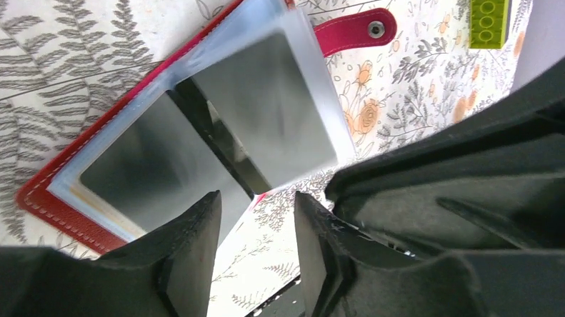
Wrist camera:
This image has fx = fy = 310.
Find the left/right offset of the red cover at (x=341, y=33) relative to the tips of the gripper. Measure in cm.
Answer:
4.8 centimetres right
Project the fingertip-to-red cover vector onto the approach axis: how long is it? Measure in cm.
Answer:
9.3 centimetres
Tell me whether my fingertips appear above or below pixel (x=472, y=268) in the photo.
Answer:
above
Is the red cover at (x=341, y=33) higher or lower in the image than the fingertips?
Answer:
higher
